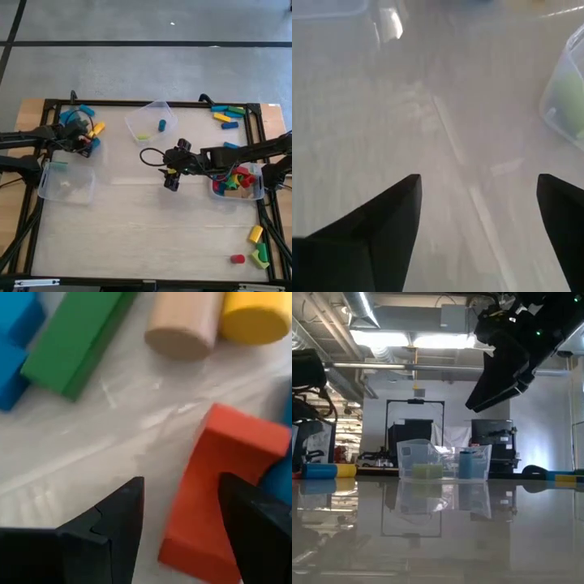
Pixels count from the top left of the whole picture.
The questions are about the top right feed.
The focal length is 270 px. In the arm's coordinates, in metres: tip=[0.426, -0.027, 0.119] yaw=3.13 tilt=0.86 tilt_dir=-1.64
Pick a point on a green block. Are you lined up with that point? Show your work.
Green block: pixel (576, 109)
Spot straight below the gripper: (457, 240)
Error right in the image ≈ 0.103 m
Error up in the image ≈ 0.105 m
Image right, in the arm's axes = (cos(yaw), sin(yaw)) = (cos(3.13), sin(3.13)) = (-1.000, 0.012)
Image up, in the arm's axes = (-sin(yaw), cos(yaw)) = (-0.012, -1.000)
Move = error right × image right + error up × image up = 0.103 × (-1.000, 0.012) + 0.105 × (-0.012, -1.000) = (-0.104, -0.104) m
New position = tip + move = (0.426, -0.027) + (-0.104, -0.104) = (0.322, -0.131) m
Distance to move = √((-0.104)² + (-0.104)²) = 0.147 m
Lined up (within 0.02 m)? 0.147 ≥ 0.02, so no
